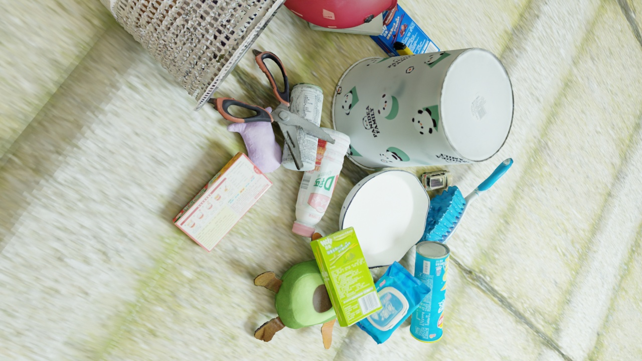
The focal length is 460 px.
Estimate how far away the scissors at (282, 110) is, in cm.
76.5
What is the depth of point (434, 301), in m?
0.938
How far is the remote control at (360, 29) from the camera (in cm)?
85.8
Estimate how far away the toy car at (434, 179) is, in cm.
102.2
